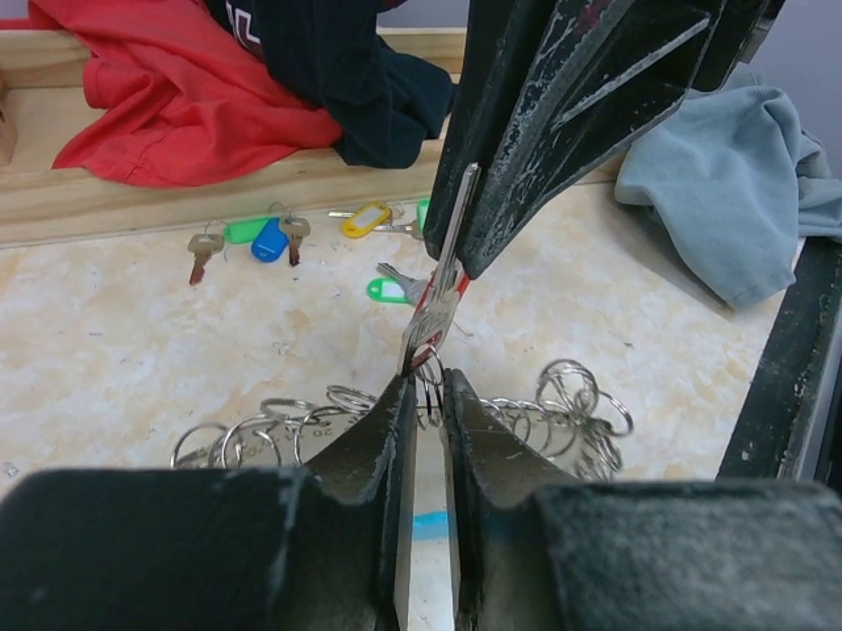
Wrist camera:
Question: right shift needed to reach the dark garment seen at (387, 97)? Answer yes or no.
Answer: no

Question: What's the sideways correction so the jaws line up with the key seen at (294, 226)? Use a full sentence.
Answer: The left/right displacement of the key seen at (294, 226) relative to the tool tip is 10.9 cm left.

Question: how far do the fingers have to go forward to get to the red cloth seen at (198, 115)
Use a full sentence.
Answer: Along where the gripper points, the separation between its tips and the red cloth seen at (198, 115) is 25.4 cm.

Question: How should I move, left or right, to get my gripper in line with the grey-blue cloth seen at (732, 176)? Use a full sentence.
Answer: To grasp the grey-blue cloth seen at (732, 176), the jaws have to slide right.

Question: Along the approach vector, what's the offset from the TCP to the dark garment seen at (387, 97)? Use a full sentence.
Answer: Along where the gripper points, the separation between its tips and the dark garment seen at (387, 97) is 23.5 cm.

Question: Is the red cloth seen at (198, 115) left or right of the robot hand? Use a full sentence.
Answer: Measured against the claw, the red cloth seen at (198, 115) lies left.

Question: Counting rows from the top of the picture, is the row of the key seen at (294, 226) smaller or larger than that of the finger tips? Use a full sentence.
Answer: The row number is smaller for the key seen at (294, 226).

